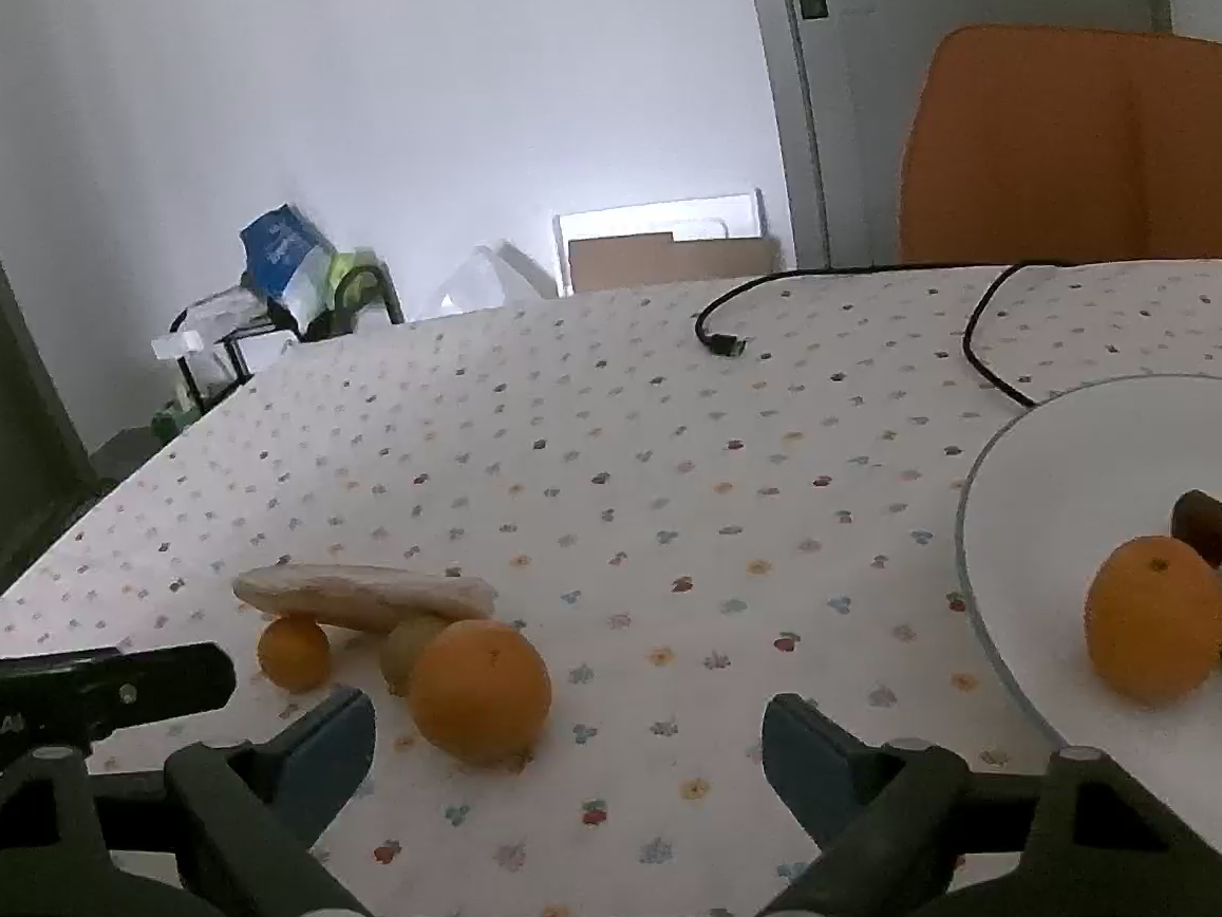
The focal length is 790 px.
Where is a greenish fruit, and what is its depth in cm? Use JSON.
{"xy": [411, 634], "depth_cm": 22.9}
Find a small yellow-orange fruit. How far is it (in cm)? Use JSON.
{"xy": [293, 653], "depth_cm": 24.5}
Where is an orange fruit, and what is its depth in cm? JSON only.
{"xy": [1155, 600], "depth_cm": 15.0}
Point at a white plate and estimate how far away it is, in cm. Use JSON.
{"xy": [1091, 471], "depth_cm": 21.3}
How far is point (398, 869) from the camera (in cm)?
18.6
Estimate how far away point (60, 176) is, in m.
1.958
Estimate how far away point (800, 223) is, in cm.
152.2
